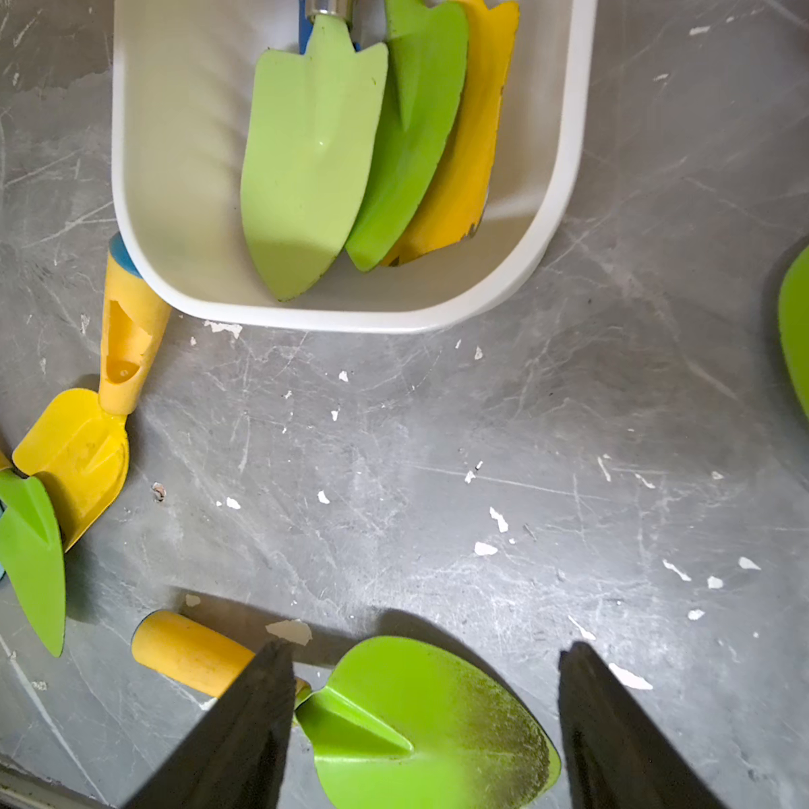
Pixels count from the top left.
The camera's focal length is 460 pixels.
Placing a thin print of this photo face down on a lightbox and looking down through the paper, which side would the wooden handle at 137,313 appear on: left or right?
right
If a crop mistakenly cut the part of the white storage box at 186,48 out of the photo, which half was removed, left or right?
left
